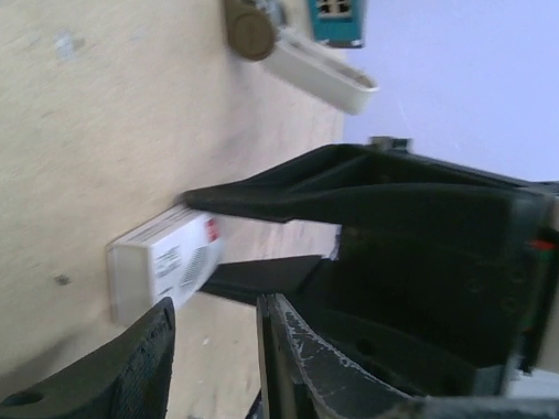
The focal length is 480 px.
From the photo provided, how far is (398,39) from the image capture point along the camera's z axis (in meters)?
0.699

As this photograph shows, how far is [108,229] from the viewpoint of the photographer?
0.486 ft

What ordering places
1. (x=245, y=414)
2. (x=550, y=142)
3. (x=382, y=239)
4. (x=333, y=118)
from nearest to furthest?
(x=382, y=239) < (x=245, y=414) < (x=333, y=118) < (x=550, y=142)

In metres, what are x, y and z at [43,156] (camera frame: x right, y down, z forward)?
(-0.060, -0.014, 0.117)

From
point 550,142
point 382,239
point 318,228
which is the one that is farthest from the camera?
point 550,142

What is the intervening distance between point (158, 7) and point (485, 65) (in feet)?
2.037

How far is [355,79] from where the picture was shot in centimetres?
24.5

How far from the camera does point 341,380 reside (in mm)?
83

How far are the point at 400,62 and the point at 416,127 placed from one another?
9.7cm

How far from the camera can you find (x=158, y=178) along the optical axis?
0.178 metres

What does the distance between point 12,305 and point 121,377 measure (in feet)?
0.156

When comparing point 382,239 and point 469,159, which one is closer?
point 382,239

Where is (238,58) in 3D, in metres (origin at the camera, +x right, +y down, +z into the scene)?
(-0.022, -0.080, 0.253)

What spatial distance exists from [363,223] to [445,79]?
595 millimetres

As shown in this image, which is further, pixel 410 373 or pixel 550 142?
pixel 550 142

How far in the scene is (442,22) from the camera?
26.80 inches

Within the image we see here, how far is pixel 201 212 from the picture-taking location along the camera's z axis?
0.608ft

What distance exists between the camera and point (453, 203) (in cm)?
15.1

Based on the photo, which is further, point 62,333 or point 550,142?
point 550,142

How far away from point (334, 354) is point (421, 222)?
0.075 metres

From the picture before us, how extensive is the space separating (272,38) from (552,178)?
1.970 feet

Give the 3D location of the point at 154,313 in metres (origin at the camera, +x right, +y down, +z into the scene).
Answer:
(-0.033, 0.027, 0.122)

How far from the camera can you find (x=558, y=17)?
2.117 ft
